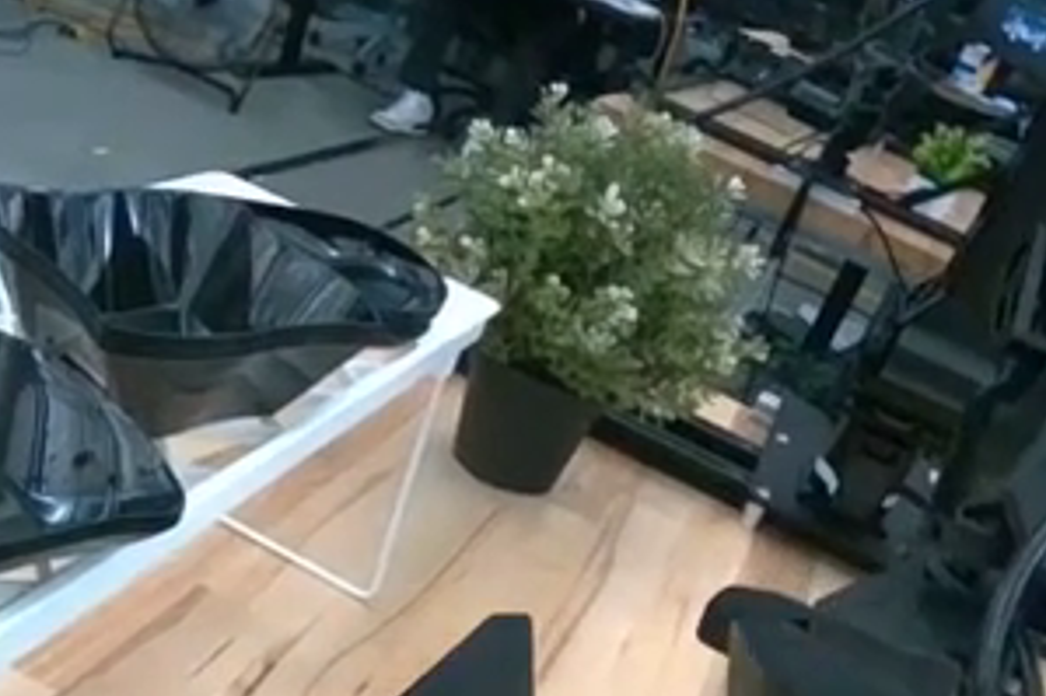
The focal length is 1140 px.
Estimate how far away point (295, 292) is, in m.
0.356
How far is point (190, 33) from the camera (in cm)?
391.2
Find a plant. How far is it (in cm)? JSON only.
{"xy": [596, 253], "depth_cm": 58.1}
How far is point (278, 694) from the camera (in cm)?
46.6
